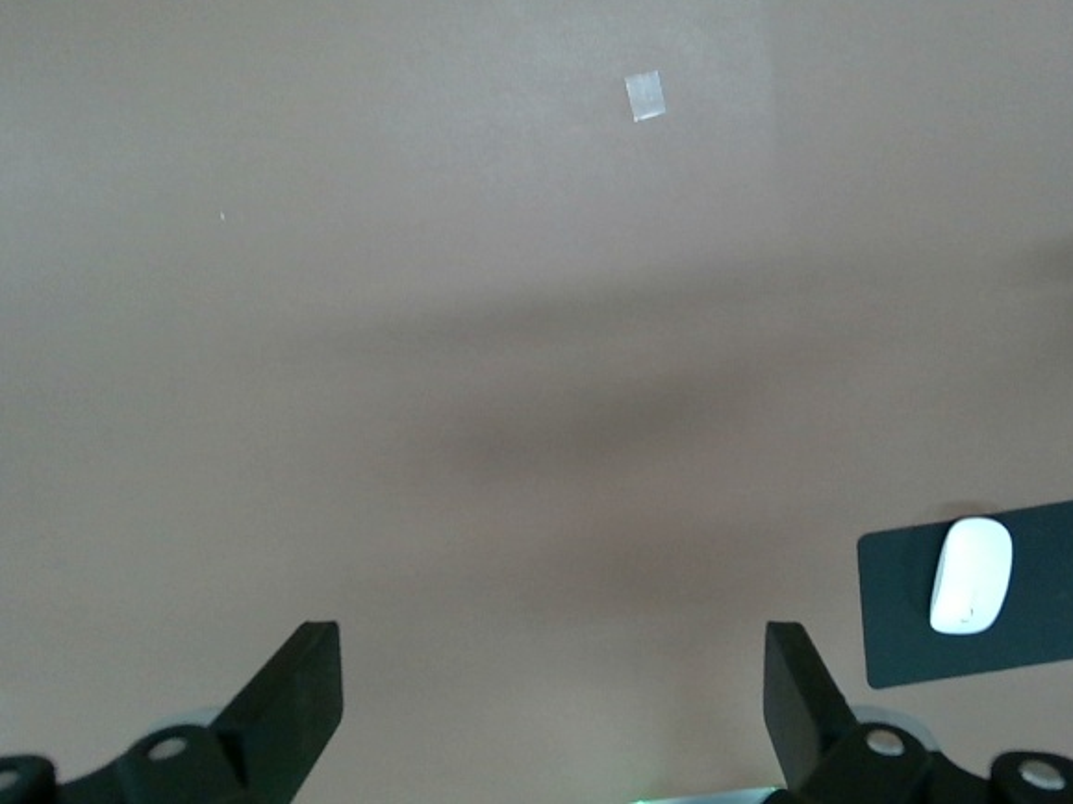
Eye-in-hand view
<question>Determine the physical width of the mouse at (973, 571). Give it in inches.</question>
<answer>about 2.5 inches</answer>
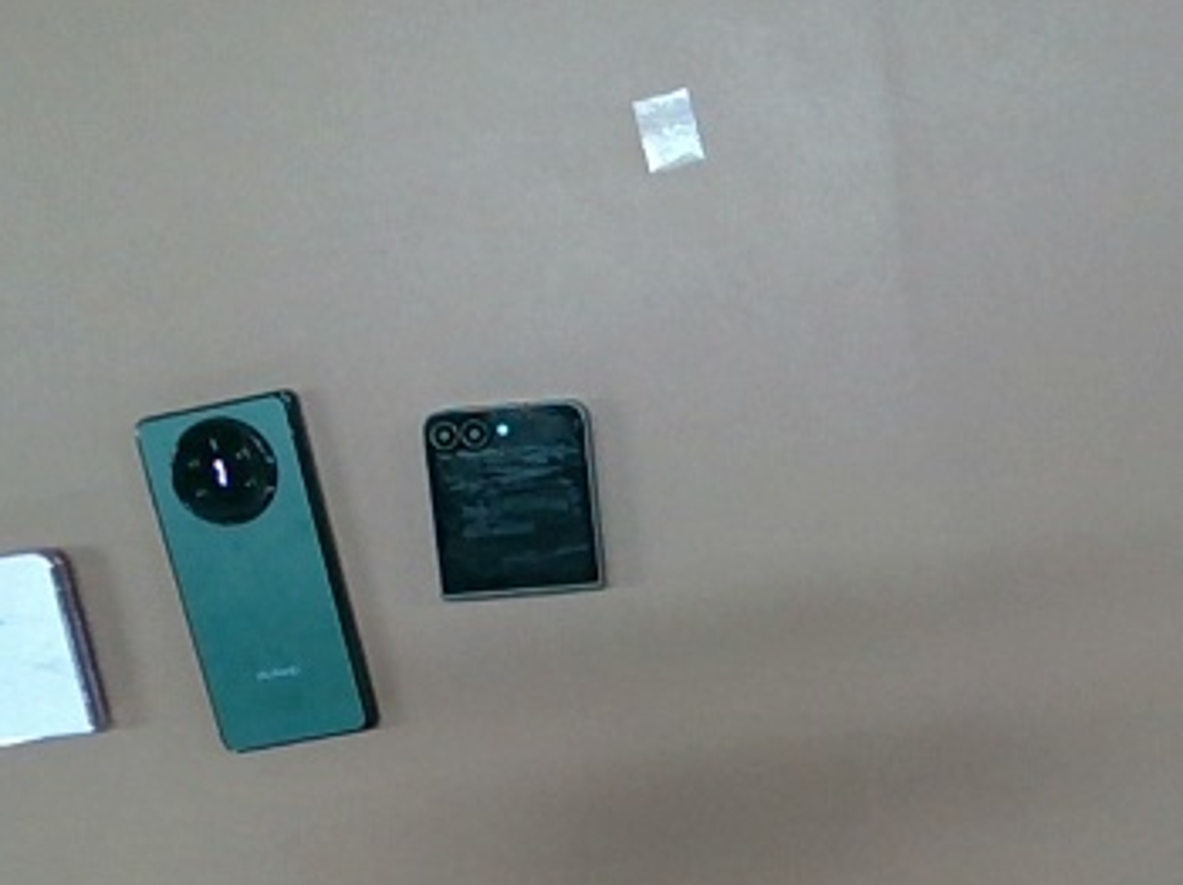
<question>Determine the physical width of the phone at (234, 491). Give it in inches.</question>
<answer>about 2.9 inches</answer>
